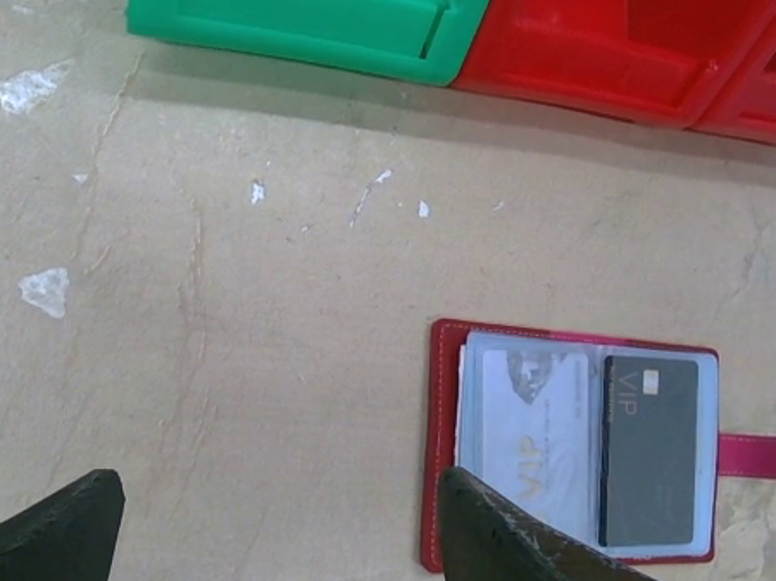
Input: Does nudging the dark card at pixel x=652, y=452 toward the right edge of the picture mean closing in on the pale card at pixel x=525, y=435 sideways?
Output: no
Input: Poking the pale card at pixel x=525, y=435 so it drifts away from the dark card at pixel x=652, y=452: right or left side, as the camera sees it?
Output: right
